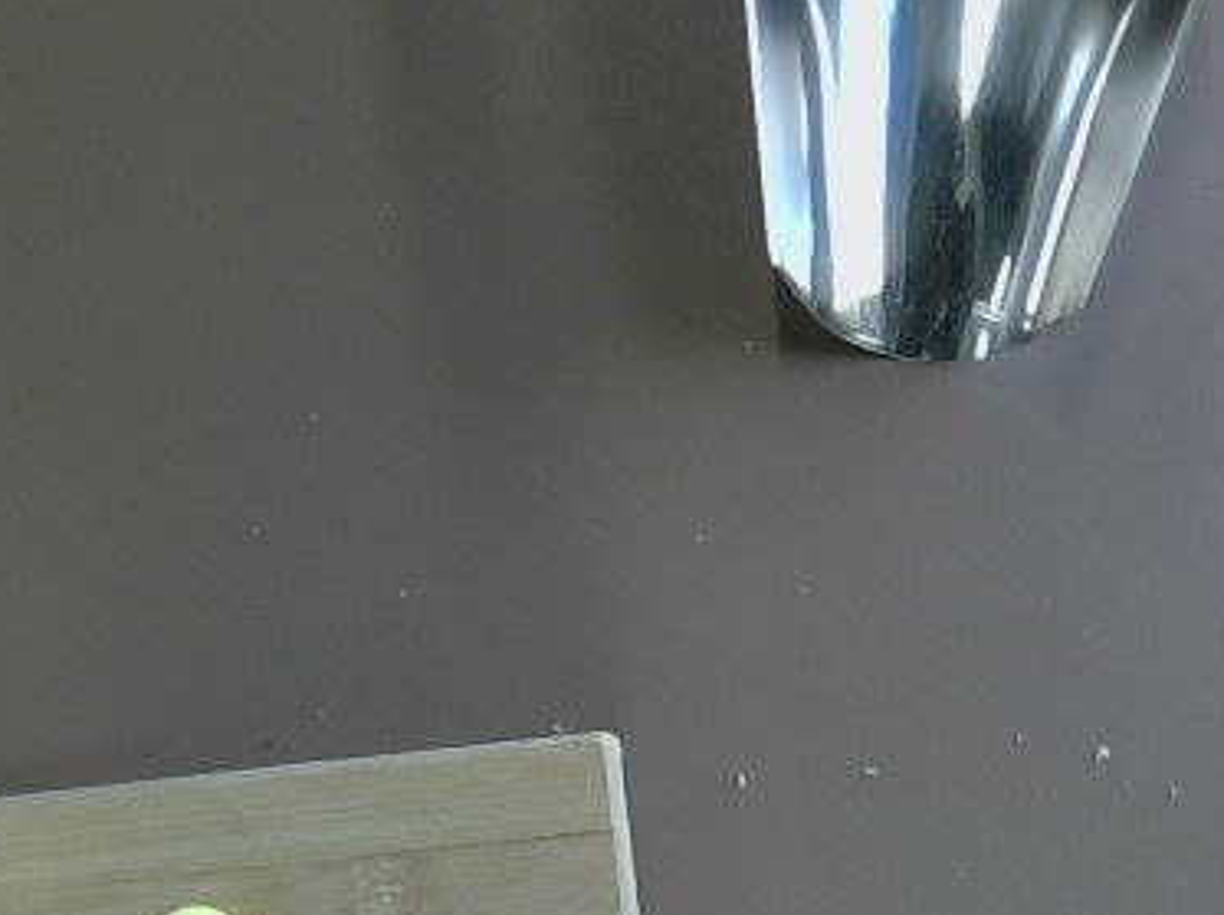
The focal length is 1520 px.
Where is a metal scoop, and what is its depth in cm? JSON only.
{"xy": [976, 93], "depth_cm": 32.0}
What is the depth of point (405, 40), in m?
0.34
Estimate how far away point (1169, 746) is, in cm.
34.1
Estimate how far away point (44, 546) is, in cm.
34.4
